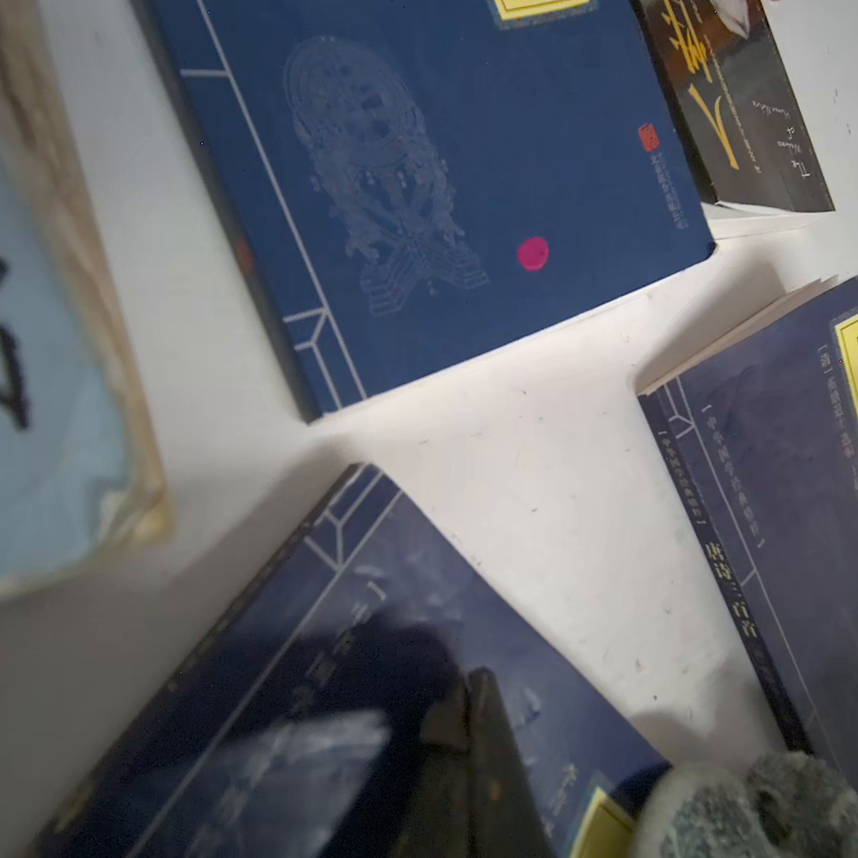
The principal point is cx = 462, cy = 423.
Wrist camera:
where is the dark blue book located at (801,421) relative to the camera? answer as x, y, z in centimetres, using x right, y down, z forward.
12.4, -0.1, 17.5
